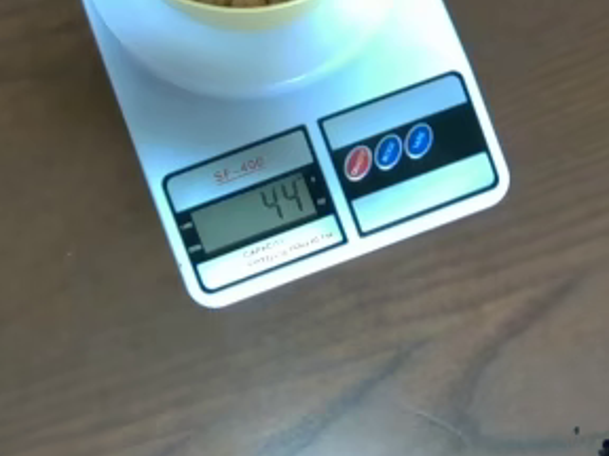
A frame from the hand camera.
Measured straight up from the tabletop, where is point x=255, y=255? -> 1.7 centimeters
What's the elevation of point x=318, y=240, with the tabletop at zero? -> 1.6 centimeters
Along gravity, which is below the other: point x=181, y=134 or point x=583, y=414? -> point x=583, y=414
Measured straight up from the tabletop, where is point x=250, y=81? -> 3.8 centimeters
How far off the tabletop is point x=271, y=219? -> 1.8 centimeters
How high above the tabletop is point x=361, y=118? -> 2.2 centimeters
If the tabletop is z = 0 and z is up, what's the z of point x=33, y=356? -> 0.0 centimeters
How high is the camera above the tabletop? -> 31.7 centimeters
